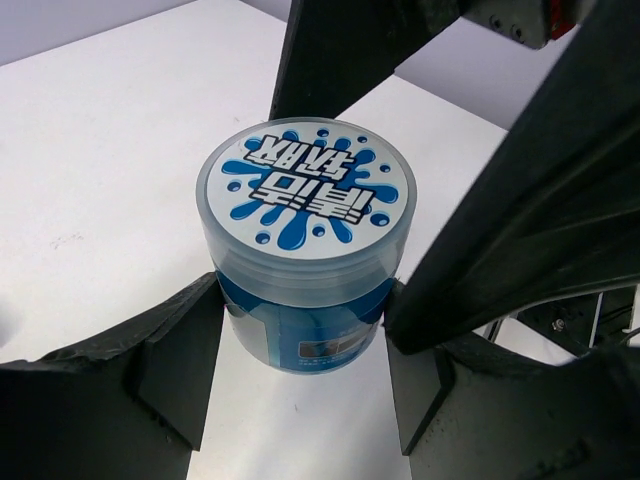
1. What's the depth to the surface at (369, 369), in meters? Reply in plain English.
The z-distance from the camera to the surface at (369, 369) is 0.349 m.
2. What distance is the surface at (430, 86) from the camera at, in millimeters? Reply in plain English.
The surface at (430, 86) lies at roughly 694 mm from the camera.
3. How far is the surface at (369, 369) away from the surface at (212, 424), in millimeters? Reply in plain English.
The segment joining the surface at (369, 369) and the surface at (212, 424) has a length of 138 mm.
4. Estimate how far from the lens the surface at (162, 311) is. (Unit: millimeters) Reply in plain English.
From the lens, the surface at (162, 311) is about 105 mm away.
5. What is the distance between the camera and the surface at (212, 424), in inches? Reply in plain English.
The distance from the camera to the surface at (212, 424) is 11.9 in.
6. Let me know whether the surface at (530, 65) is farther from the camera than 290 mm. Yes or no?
yes
